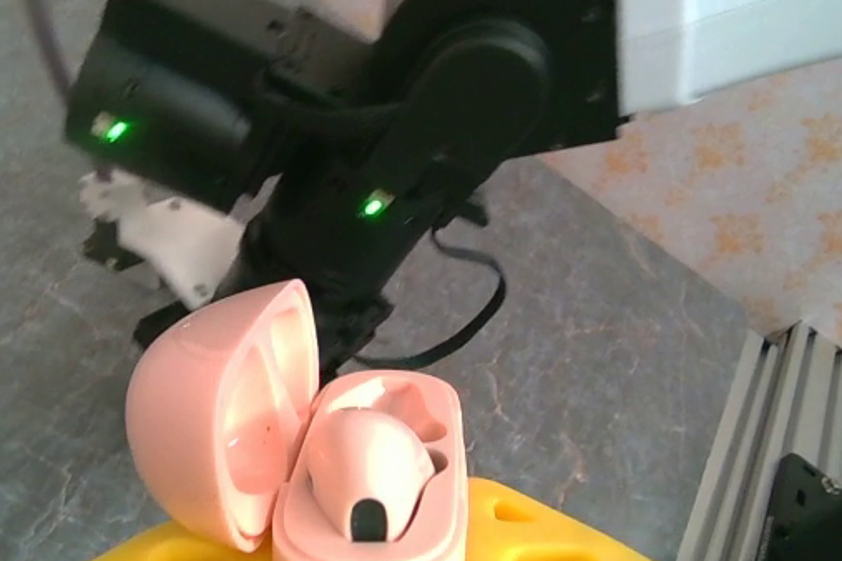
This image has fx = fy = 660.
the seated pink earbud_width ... 1.3 cm
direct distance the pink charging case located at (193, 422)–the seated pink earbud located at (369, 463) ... 1.8 cm
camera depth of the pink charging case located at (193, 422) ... 6.0 cm
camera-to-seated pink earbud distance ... 6.4 cm
